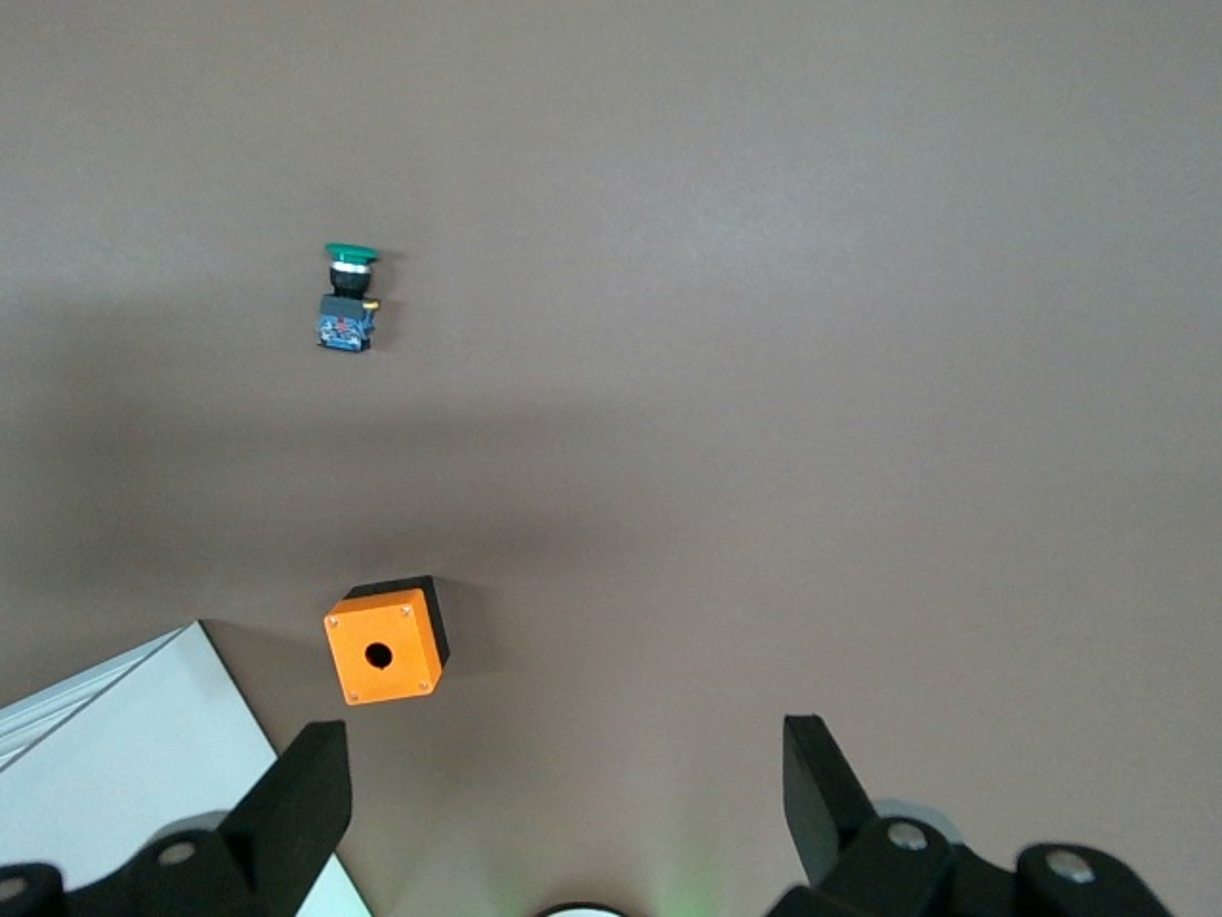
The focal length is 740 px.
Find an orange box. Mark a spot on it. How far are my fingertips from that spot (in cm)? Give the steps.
Where the fingertips would meet: pixel (566, 730), depth: about 16.4 cm
Orange box: pixel (384, 629), depth: about 57.5 cm
Forward = object depth - fingertip depth = 57.5 - 16.4 = 41.1 cm
Right of the fingertips: about -16.9 cm
Down from the fingertips: about 7.1 cm
Distance = sqrt(forward^2 + right^2 + down^2) = sqrt(41.1^2 + (-16.9)^2 + 7.1^2) = 45.0 cm
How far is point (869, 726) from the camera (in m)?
0.66
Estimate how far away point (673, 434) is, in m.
0.60
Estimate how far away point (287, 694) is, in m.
0.66
